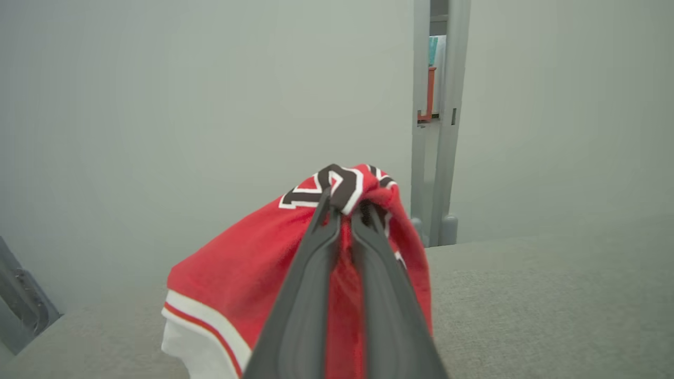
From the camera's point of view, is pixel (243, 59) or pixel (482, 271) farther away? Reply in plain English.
Checking pixel (482, 271) against pixel (243, 59), the farther from the camera turns out to be pixel (243, 59).
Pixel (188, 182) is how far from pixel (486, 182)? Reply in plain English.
As the crow flies, pixel (486, 182) to pixel (188, 182) is 0.675 metres.
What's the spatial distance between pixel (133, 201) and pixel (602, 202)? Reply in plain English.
The straight-line distance between pixel (133, 201) and pixel (602, 202) is 1.174 metres.
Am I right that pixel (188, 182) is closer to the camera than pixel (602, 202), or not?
Yep.
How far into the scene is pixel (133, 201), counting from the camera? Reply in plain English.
In camera coordinates, pixel (133, 201) has a depth of 0.550 metres.
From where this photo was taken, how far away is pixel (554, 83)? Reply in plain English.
Pixel (554, 83) has a depth from the camera of 0.524 metres.
